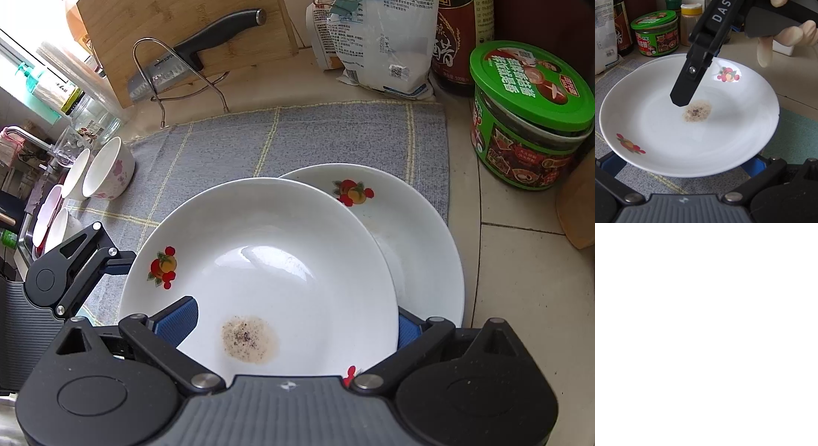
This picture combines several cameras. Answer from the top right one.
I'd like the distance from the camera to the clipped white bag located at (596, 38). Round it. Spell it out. twenty-six centimetres
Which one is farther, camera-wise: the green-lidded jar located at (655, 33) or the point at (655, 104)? the green-lidded jar located at (655, 33)
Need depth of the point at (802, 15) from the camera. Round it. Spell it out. thirteen centimetres
